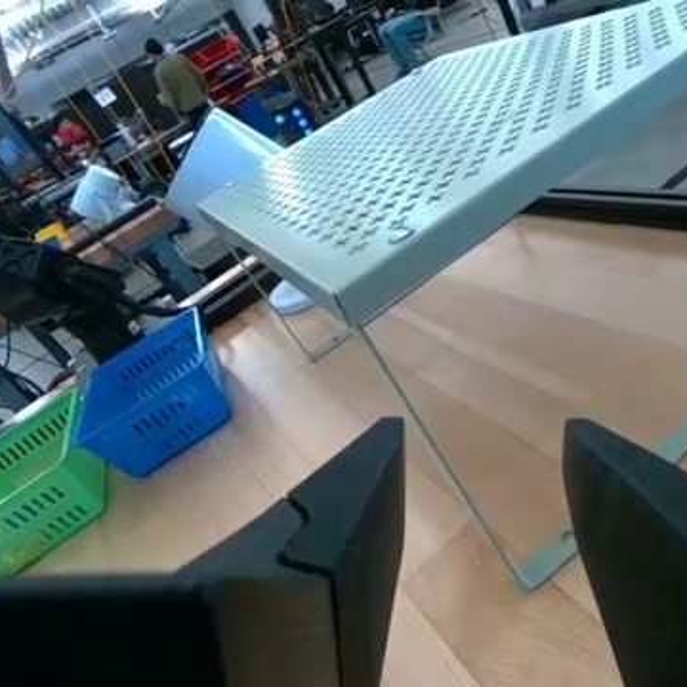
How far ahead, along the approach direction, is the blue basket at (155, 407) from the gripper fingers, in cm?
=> 32.1 cm
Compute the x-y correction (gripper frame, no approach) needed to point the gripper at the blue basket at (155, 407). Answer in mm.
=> 221 mm left, 155 mm down
